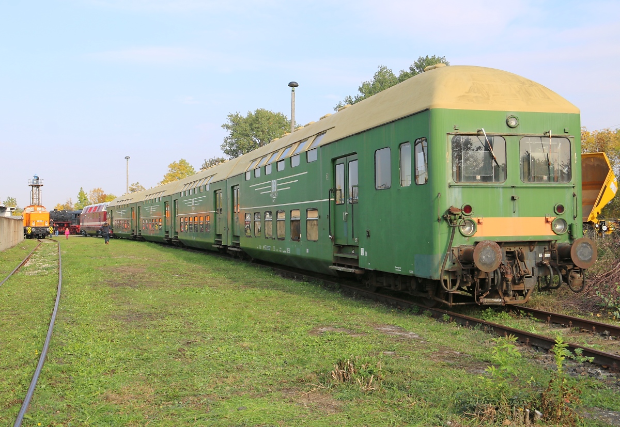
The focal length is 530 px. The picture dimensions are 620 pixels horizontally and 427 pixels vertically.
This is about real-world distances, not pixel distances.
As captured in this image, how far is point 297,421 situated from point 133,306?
696cm

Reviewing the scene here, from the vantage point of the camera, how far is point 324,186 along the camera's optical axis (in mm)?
12555

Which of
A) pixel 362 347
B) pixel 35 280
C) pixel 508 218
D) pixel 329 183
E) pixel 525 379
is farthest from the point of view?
pixel 35 280

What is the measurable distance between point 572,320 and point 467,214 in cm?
217

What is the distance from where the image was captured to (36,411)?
15.9 ft

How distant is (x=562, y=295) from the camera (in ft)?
33.6

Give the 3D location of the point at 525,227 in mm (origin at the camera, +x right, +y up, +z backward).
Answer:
(3516, -227, -8703)

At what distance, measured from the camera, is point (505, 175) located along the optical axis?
8781mm

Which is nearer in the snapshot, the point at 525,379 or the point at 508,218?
the point at 525,379

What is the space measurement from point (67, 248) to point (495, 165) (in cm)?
2811

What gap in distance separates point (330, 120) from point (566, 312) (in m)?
7.05

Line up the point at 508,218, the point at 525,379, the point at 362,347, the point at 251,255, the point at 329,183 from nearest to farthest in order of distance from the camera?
1. the point at 525,379
2. the point at 362,347
3. the point at 508,218
4. the point at 329,183
5. the point at 251,255

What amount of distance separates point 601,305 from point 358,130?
545cm

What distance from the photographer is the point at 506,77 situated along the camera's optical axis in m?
9.29

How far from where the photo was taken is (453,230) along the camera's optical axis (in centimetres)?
837

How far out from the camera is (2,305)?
10.9m

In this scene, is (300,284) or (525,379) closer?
(525,379)

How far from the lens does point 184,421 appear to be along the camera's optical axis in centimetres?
455

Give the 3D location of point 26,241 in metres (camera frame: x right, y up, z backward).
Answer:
(-22.49, -2.26, -42.38)

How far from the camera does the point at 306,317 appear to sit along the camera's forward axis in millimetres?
9148

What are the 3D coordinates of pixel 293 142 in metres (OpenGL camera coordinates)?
(-0.49, 2.07, -15.63)

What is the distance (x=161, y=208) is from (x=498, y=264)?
1167 inches

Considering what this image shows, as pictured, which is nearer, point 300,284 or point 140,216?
point 300,284
